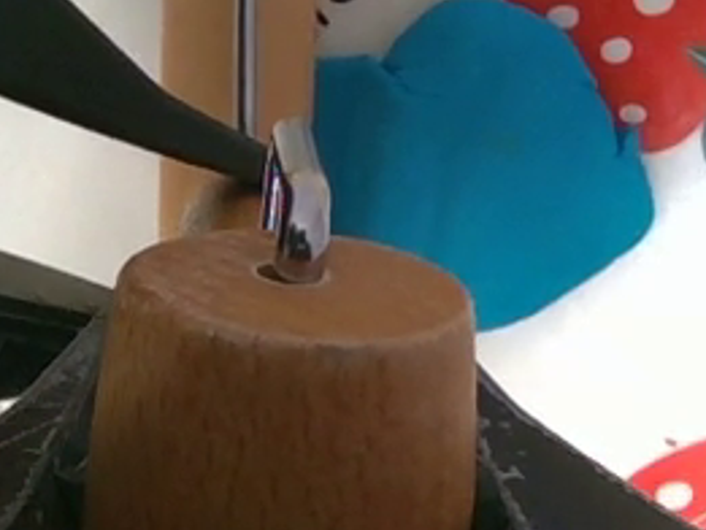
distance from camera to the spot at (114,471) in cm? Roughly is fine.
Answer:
I'd say 9cm.
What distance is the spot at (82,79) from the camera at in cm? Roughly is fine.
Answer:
Estimated at 13cm.
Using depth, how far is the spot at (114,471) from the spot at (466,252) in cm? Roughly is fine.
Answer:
Approximately 17cm.
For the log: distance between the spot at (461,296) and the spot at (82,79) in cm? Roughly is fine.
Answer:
The distance is about 6cm.
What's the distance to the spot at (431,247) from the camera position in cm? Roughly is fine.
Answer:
Close to 25cm.
